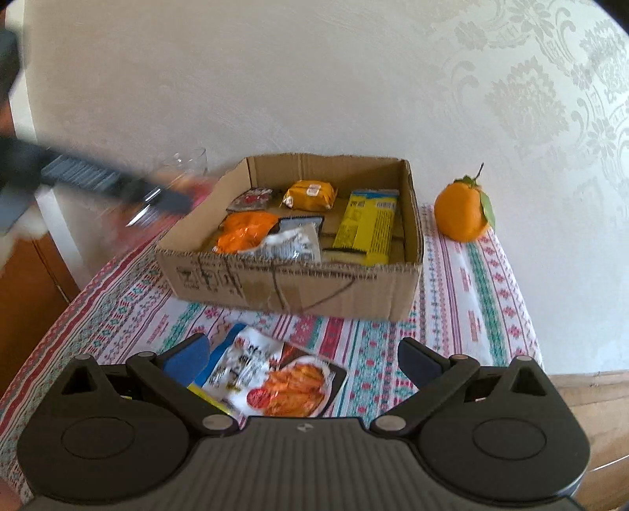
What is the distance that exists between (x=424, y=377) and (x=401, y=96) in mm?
390

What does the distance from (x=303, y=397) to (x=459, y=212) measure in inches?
11.46

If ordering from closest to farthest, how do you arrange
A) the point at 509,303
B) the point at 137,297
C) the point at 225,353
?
the point at 225,353 < the point at 509,303 < the point at 137,297

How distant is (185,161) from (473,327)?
489 mm

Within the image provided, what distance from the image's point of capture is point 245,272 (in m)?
0.249

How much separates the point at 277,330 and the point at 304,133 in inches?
12.18

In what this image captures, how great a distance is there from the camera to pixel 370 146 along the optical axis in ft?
1.341

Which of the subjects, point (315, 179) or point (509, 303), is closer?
point (509, 303)

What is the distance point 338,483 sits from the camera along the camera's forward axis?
0.120 ft

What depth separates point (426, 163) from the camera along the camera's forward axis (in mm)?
402

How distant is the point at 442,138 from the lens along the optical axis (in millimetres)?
371

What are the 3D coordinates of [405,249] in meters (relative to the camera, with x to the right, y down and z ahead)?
(0.110, -0.022, 0.306)

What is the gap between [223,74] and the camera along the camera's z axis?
1.246ft

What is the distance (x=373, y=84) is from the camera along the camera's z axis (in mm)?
349

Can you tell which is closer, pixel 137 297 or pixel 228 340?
pixel 228 340

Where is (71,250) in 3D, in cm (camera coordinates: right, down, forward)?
(-77.9, -6.2, 74.4)

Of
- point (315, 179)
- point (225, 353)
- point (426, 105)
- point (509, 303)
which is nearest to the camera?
point (225, 353)

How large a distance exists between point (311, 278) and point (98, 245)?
2.659 feet

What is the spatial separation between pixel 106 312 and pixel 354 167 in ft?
1.298

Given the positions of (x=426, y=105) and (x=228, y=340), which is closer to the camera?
(x=228, y=340)

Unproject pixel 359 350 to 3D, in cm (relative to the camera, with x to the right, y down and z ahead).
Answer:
(4.7, 7.0, 24.5)

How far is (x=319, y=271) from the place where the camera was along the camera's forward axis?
0.229 metres

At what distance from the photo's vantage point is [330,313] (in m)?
0.263
